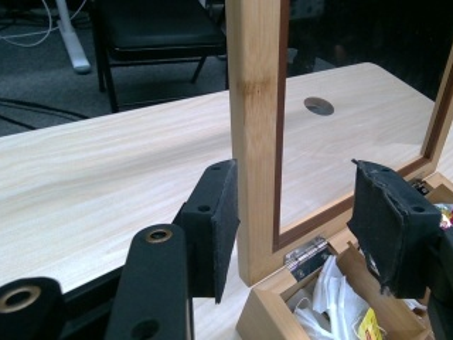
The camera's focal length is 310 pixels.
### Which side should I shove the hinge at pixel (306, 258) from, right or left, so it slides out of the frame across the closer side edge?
left

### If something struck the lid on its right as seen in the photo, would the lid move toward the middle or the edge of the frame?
the middle

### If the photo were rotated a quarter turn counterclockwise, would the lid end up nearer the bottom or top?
top

